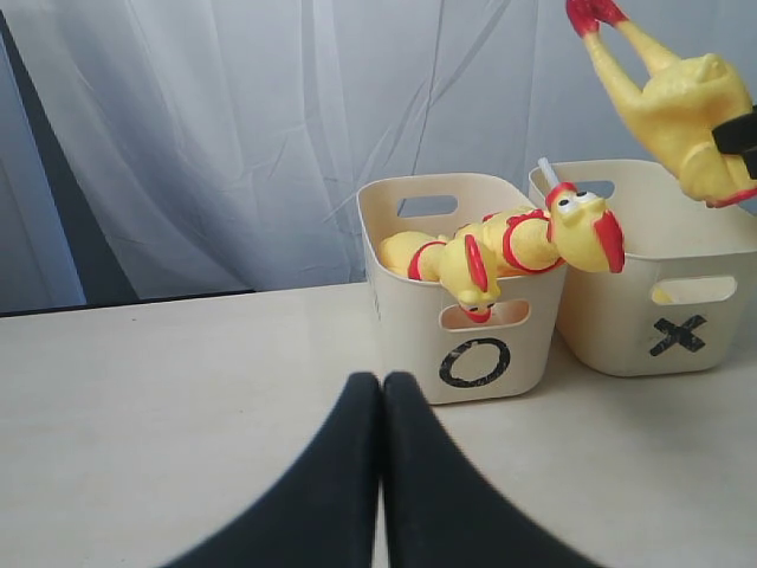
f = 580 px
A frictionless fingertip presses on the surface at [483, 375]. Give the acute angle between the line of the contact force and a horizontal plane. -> approximately 4°
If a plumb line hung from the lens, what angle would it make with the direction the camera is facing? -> approximately 59°
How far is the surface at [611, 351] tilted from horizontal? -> approximately 84°
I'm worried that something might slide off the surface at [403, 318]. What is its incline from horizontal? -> approximately 85°
